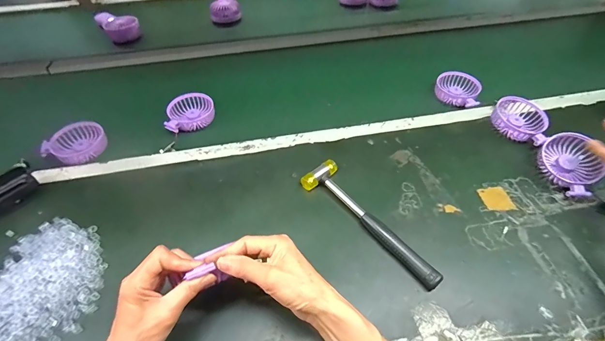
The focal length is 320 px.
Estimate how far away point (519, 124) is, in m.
0.581
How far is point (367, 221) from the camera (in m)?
0.452
